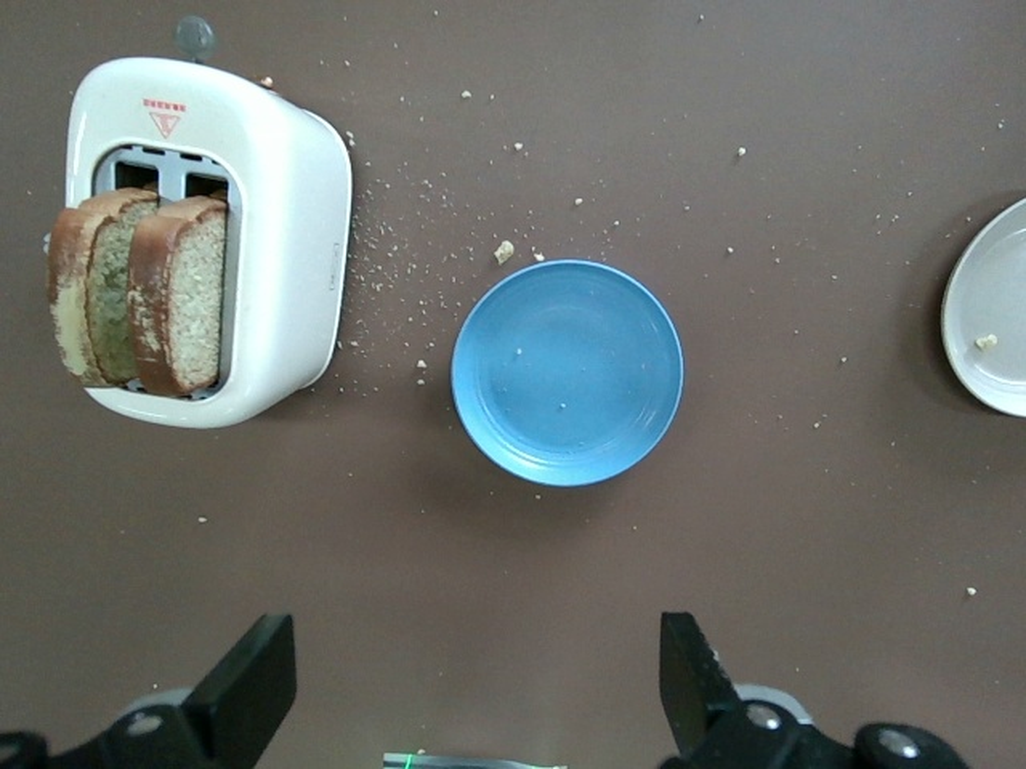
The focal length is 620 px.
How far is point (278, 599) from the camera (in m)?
0.61
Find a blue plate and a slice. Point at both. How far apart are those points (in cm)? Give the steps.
Blue plate: at (568, 359), depth ~ 54.5 cm
Slice: at (177, 263), depth ~ 31.4 cm
Gap in the image plane ~ 22.1 cm
Depth gap = 54.5 - 31.4 = 23.1 cm
Distance = sqrt(gap in the image plane**2 + depth gap**2) = sqrt(22.1**2 + 23.1**2) = 32.0 cm
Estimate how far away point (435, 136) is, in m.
0.51
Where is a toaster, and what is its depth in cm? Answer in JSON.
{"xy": [183, 128], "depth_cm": 35.4}
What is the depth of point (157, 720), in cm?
10.4
